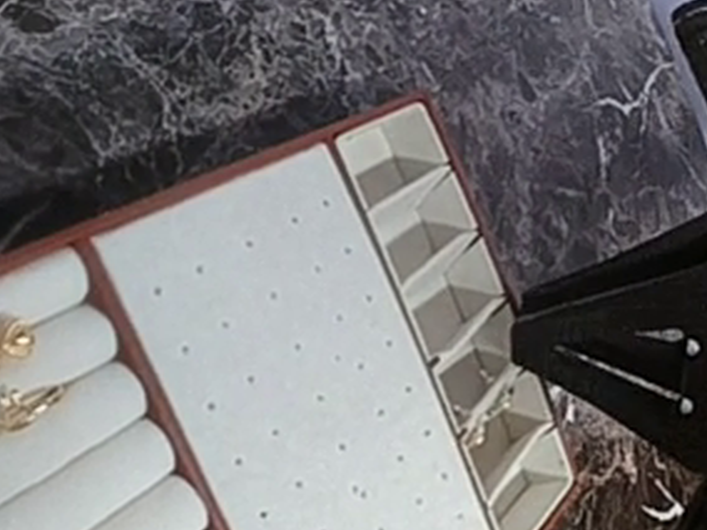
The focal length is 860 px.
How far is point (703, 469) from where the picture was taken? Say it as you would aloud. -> twenty-six centimetres
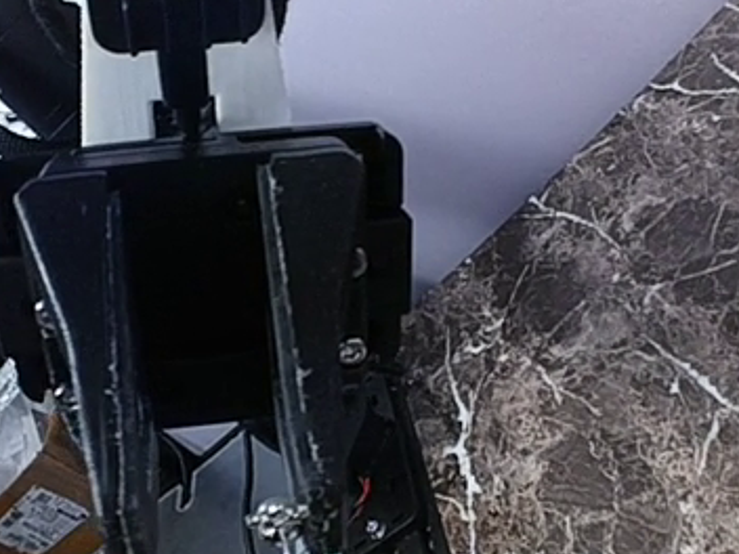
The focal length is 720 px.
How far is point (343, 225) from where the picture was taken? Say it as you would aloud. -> fourteen centimetres
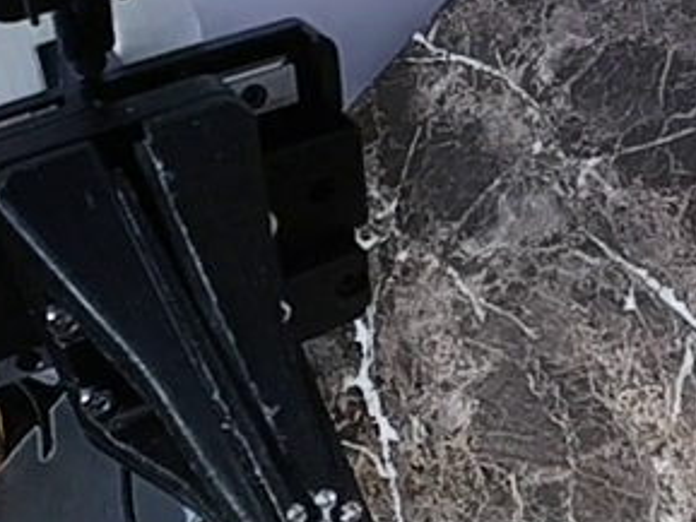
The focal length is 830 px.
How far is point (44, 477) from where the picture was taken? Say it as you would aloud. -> sixty-nine centimetres
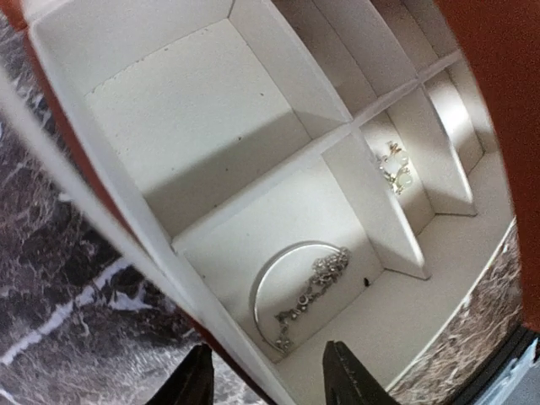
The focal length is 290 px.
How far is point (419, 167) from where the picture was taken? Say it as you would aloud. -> sixteen centimetres
